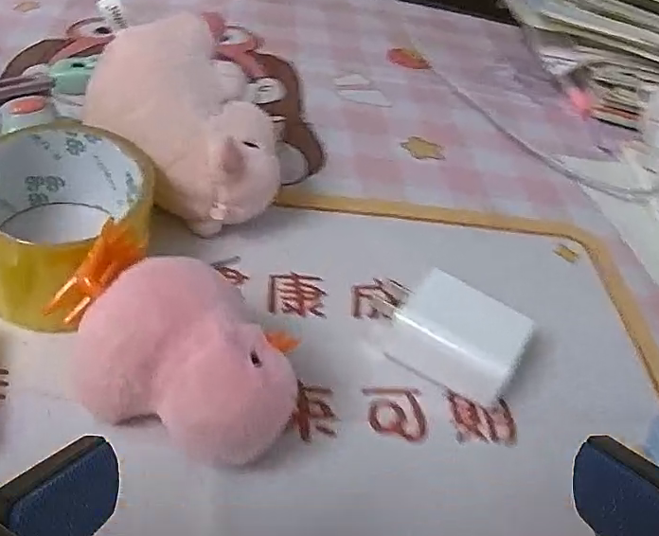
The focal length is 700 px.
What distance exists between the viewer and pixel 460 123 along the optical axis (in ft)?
1.570

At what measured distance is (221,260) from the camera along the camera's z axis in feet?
1.064

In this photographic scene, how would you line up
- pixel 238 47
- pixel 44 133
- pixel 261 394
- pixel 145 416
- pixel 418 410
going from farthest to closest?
pixel 238 47, pixel 44 133, pixel 418 410, pixel 145 416, pixel 261 394

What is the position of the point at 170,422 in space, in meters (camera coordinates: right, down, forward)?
(-0.054, 0.052, 0.231)

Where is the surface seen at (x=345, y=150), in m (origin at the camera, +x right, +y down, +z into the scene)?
(0.009, -0.070, 0.420)

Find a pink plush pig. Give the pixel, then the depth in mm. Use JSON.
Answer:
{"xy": [188, 129], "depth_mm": 306}

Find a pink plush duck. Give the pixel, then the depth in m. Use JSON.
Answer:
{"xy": [198, 375], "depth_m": 0.223}

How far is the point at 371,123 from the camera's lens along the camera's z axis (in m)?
0.451

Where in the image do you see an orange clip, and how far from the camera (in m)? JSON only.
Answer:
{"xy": [89, 271], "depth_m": 0.247}

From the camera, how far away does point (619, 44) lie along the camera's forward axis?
0.497 metres

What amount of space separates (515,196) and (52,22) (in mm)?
363

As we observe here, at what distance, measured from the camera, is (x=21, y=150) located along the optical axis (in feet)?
1.000

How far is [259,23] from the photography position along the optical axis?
0.547m

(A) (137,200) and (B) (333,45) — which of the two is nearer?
(A) (137,200)

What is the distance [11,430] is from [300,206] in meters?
0.190

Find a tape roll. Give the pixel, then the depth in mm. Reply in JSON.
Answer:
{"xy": [51, 223], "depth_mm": 321}

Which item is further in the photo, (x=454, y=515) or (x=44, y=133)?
(x=44, y=133)

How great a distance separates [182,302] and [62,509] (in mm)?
129

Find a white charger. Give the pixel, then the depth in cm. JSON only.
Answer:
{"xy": [458, 347], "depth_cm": 27.6}

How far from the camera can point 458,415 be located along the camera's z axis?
0.921 feet

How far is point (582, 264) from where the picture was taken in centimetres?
38.0

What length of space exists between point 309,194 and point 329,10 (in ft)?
0.941
